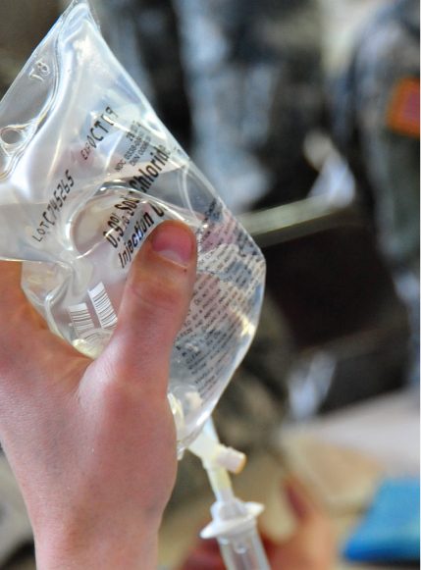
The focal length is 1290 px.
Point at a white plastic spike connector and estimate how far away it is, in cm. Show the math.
Position in the image: (232, 519)
Opposite edges: (200, 533), (262, 505)
Span in pixels = sqrt((262 - 200)^2 + (533 - 505)^2) = 68 px
Physical span: about 2.6 cm
Depth = focal length * physical span / span in pixels = 1290 * 2.6 / 68 = 49.3 cm
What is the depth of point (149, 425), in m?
0.43
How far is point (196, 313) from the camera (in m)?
0.46
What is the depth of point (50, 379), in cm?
44.3
